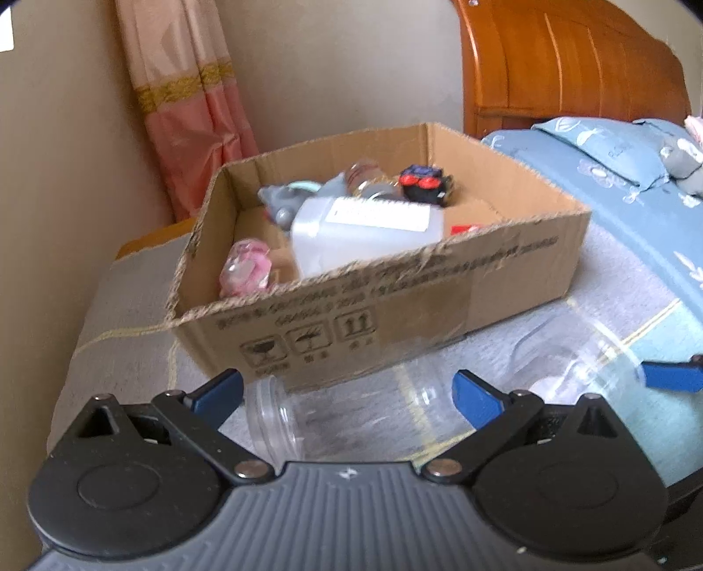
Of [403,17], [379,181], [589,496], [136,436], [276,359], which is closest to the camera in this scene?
[589,496]

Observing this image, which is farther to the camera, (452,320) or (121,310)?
(121,310)

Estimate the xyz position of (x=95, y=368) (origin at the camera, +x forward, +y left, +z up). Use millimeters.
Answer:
(208, 212, -62)

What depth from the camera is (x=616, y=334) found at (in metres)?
0.178

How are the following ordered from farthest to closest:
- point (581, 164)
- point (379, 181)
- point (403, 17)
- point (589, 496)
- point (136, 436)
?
point (403, 17) → point (581, 164) → point (379, 181) → point (136, 436) → point (589, 496)

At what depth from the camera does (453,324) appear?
182mm

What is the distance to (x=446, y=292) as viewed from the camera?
0.533ft

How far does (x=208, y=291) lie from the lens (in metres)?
0.190

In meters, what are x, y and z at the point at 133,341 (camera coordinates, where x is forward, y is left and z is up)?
(0.227, 0.179, -0.039)

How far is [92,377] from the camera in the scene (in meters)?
0.201

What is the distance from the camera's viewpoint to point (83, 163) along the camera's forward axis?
0.352m

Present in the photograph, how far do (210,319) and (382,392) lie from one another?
0.102 m

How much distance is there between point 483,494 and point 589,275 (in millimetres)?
256

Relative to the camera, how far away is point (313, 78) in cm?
82.0

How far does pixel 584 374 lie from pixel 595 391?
1.4cm

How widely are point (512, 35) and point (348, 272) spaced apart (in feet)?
3.525

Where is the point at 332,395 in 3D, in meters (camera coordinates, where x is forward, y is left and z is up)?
(0.182, 0.009, -0.058)

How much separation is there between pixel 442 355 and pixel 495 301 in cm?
4.6

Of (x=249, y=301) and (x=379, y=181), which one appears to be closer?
(x=249, y=301)

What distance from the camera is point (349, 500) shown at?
2.04 inches

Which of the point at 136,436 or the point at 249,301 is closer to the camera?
the point at 136,436

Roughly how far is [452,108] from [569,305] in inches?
40.04

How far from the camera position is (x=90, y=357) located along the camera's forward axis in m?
0.217
